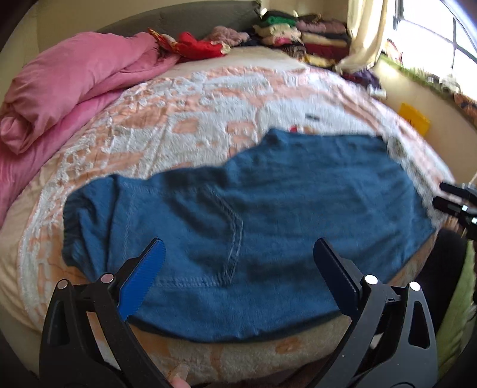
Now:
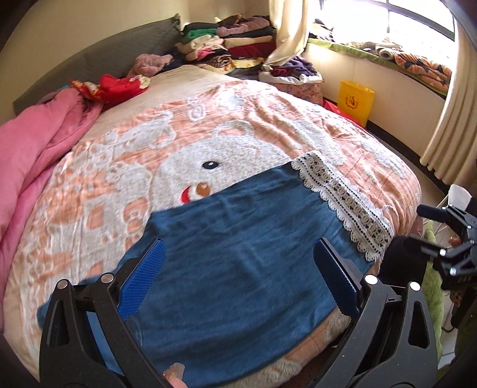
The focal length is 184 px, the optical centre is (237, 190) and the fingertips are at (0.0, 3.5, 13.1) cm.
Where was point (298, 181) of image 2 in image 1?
[384, 150]
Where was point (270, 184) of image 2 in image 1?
[368, 143]
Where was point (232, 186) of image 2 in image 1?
[340, 134]
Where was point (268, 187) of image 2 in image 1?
[367, 145]
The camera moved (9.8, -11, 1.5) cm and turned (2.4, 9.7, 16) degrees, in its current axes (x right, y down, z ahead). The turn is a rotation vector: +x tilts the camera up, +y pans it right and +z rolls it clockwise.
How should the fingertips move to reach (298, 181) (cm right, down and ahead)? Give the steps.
Match in image 1: (384, 150)
Lens distortion: too large to triangulate
Estimated depth ≈ 26.9 cm
Right of the camera ≈ 9.2 cm
Down from the camera ≈ -1.4 cm
Offset = (right, down, depth) - fingertips = (9.2, -1.4, 26.9) - (0.0, 3.5, 13.1) = (9.2, -4.9, 13.8) cm
Between the fingers? no
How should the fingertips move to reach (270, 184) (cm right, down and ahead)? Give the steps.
Match in image 1: (368, 143)
Lens distortion: too large to triangulate
Estimated depth ≈ 26.4 cm
Right of the camera = (x - centre x) · depth / focal length = (270 - 237) · 26.4 / 184 = 4.7 cm
Down from the camera = (y - centre y) · depth / focal length = (184 - 190) · 26.4 / 184 = -0.9 cm
Offset = (right, down, depth) - fingertips = (4.7, -0.9, 26.4) - (0.0, 3.5, 13.1) = (4.7, -4.4, 13.3) cm
Between the fingers? no
